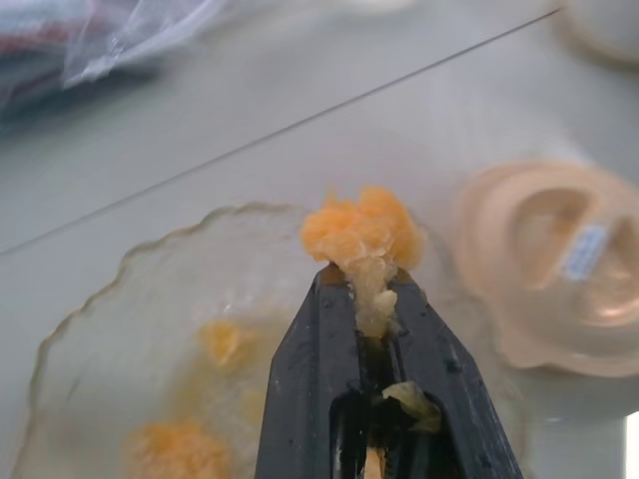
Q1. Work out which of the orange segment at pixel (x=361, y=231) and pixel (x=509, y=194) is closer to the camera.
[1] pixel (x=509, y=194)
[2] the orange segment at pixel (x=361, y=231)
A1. [2] the orange segment at pixel (x=361, y=231)

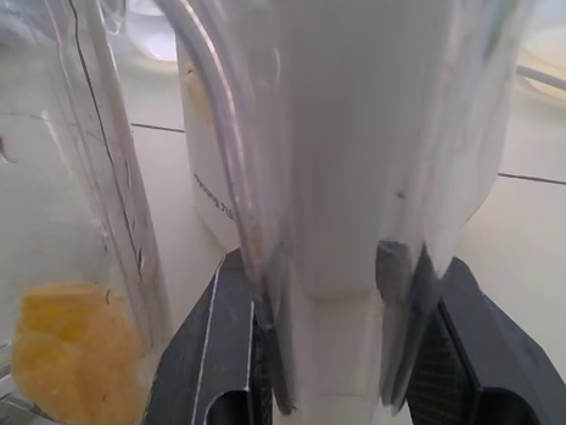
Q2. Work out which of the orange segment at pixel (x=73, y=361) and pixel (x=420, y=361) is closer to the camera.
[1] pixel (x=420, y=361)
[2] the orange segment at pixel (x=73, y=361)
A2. [1] pixel (x=420, y=361)

